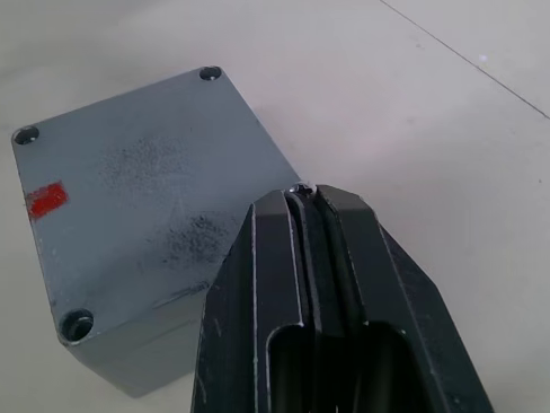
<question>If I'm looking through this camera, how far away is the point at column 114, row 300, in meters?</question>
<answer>0.10m</answer>
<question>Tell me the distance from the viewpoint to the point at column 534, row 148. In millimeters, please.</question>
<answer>193mm</answer>
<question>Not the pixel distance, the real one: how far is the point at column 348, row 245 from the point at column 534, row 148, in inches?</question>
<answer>6in</answer>
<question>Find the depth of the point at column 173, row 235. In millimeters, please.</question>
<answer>109mm</answer>
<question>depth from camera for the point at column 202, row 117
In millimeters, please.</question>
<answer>135mm</answer>
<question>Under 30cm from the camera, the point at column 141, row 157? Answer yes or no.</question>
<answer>yes</answer>
